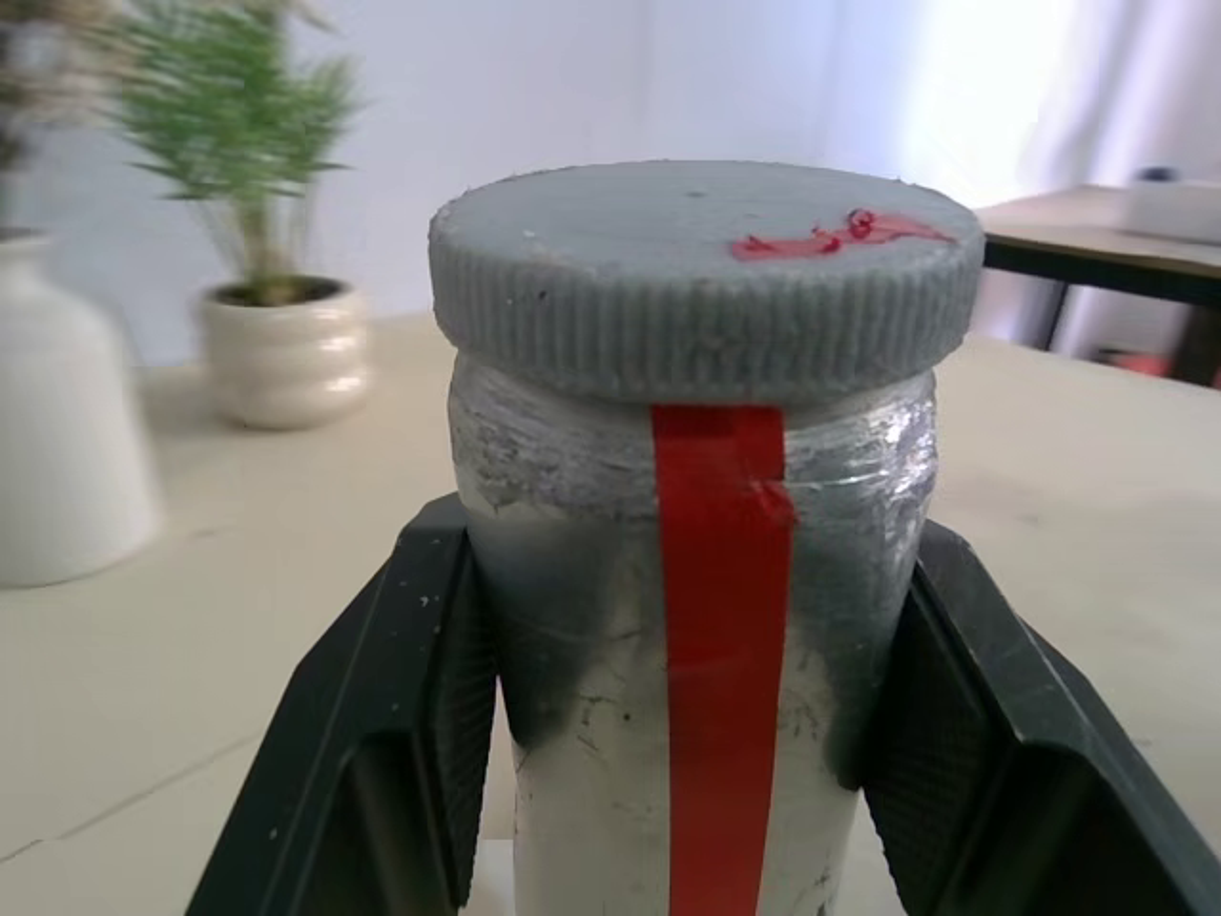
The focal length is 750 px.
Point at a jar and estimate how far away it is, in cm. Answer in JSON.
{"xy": [678, 632], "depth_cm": 6.3}
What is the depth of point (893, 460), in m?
0.062
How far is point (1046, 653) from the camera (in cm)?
6.3
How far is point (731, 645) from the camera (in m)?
0.063
